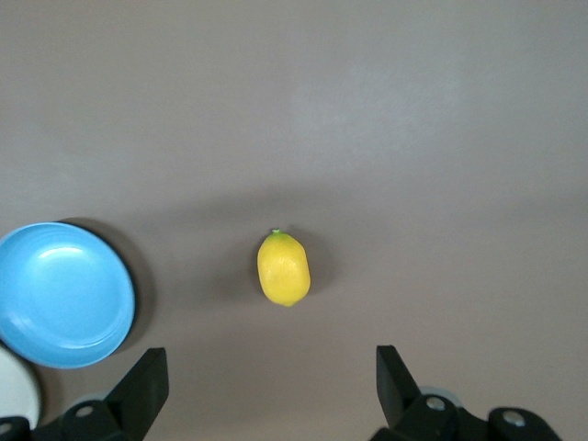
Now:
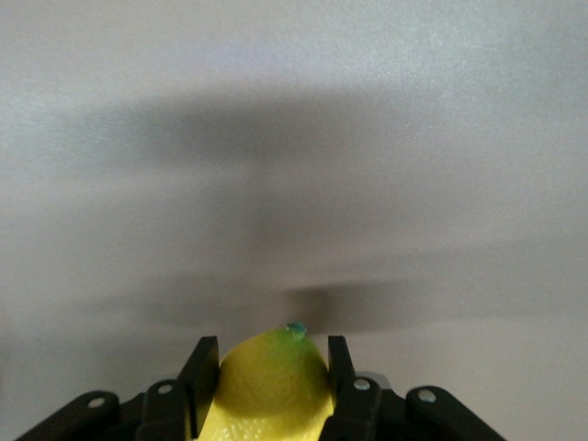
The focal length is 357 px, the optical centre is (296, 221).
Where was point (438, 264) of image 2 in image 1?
[365, 212]
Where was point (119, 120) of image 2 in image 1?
[239, 163]
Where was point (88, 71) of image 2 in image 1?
[228, 146]
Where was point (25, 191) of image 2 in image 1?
[195, 194]
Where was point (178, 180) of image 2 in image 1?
[261, 185]
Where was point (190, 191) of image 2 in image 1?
[265, 189]
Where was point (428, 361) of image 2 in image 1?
[367, 258]
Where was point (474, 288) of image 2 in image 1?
[381, 222]
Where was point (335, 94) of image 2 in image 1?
[320, 150]
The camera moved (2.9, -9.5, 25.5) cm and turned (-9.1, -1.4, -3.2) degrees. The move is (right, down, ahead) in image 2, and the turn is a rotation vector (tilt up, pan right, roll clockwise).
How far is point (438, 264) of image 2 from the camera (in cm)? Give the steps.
In image 1: (365, 212)
Lens distortion: small
Corrected for the turn = (365, 212) rotated by (9.1, 1.4, 3.2) degrees = (377, 159)
Parallax in y = 159 - 264 = -105 px
Pixels from centre = 159 - 221 = -62 px
Depth = (focal length · move down - pixels from centre · move ahead) / parallax = (357 · (-9.5) - (-62) · 25.5) / (-105) = (-3391.5 - (-1581)) / (-105) = -1810.5 / (-105) = 17.2 cm
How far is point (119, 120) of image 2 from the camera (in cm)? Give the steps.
In image 1: (239, 163)
Lens distortion: small
Corrected for the turn = (239, 163) rotated by (9.1, 1.4, 3.2) degrees = (251, 100)
Parallax in x = 251 - 119 = 132 px
Pixels from centre = 251 - 296 = -45 px
Depth = (focal length · move right - pixels from centre · move ahead) / parallax = (357 · 2.9 - (-45) · 25.5) / 132 = (1035.3 - (-1147.5)) / 132 = 2182.8 / 132 = 16.5 cm
